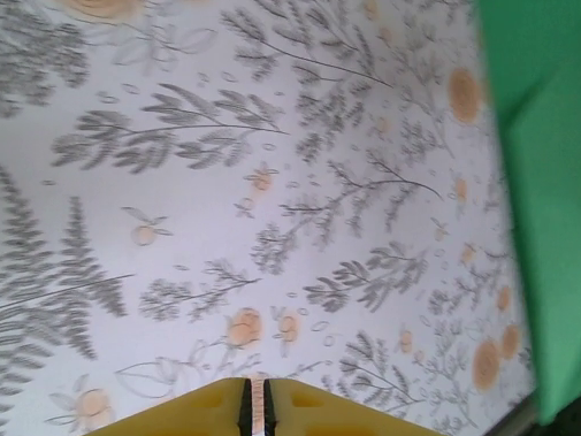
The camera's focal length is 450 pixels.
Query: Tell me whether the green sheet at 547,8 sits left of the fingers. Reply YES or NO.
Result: NO
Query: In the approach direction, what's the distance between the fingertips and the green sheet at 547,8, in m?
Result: 0.103 m
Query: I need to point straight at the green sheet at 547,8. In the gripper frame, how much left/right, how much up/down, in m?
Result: right 0.100 m, then up 0.075 m
